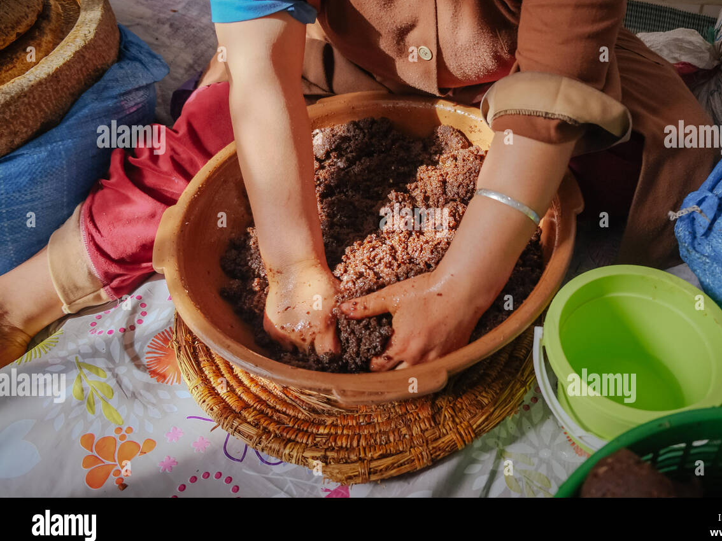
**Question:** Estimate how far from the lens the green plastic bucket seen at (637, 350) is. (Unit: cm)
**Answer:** About 77.7 cm.

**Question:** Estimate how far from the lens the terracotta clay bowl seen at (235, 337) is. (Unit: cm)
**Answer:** About 69.1 cm.

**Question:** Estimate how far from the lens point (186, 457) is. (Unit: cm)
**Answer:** About 77.0 cm.

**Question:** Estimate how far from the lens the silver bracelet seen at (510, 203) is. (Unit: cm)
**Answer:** About 68.5 cm.

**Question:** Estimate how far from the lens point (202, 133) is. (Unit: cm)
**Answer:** About 93.9 cm.

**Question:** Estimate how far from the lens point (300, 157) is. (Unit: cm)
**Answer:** About 73.9 cm.

